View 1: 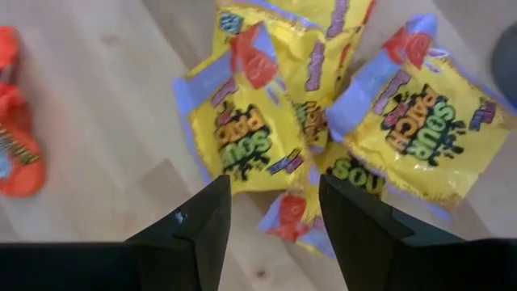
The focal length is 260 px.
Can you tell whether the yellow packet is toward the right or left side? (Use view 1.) Right.
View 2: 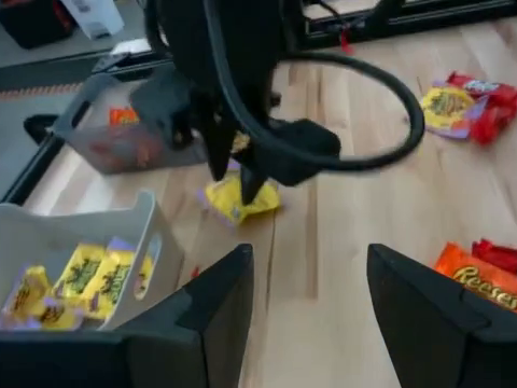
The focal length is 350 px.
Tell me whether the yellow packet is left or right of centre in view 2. Left.
